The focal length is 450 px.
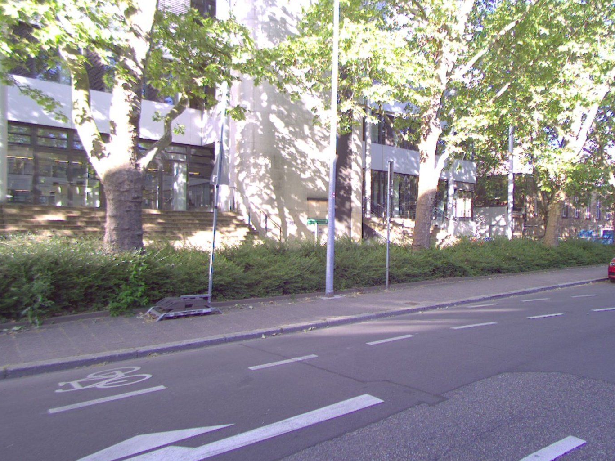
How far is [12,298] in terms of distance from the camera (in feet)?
22.6

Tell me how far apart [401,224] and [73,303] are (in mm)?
18569

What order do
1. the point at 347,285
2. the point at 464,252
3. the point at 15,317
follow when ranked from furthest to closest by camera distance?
the point at 464,252 → the point at 347,285 → the point at 15,317

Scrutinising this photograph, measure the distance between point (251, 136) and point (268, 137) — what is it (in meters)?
0.70

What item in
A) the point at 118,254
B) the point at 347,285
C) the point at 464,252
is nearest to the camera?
the point at 118,254

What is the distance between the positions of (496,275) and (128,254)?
37.9 ft

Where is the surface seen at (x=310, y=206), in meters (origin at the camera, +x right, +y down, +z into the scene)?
(0.14, -1.04, 20.07)

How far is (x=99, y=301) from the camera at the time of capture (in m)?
7.73

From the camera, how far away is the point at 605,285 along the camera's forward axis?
13.2 metres

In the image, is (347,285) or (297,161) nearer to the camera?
(347,285)

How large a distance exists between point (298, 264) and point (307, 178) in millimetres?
9918

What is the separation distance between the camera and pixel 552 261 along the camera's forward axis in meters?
17.2

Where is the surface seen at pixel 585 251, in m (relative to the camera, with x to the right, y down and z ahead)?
(12.52, 0.92, 19.36)

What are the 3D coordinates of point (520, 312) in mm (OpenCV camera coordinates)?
(4245, 1567, 8647)

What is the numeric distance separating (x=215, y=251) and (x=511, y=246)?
1234 cm

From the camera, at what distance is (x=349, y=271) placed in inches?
444

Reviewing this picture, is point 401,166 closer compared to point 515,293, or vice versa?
point 515,293

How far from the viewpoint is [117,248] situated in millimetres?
8291

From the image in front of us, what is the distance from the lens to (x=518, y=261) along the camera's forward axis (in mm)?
15964

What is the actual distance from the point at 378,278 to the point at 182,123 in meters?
5.89

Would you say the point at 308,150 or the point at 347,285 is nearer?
the point at 347,285

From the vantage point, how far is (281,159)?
1920 cm

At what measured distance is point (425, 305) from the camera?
31.1 ft
